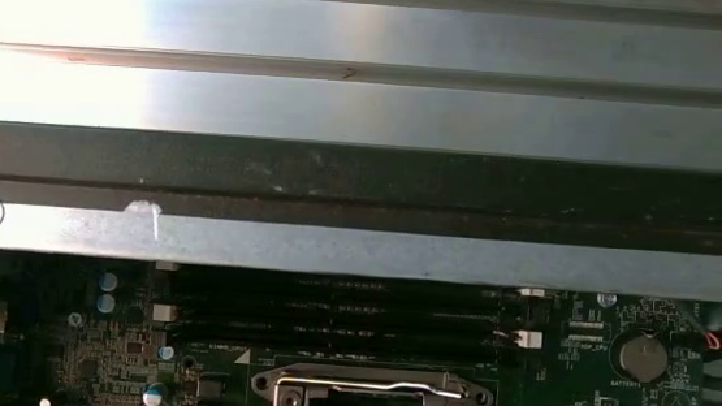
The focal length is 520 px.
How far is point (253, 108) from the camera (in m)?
0.251
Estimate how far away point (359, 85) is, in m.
0.252
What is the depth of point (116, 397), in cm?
22.0
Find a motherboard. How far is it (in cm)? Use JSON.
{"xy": [171, 367], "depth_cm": 22.1}
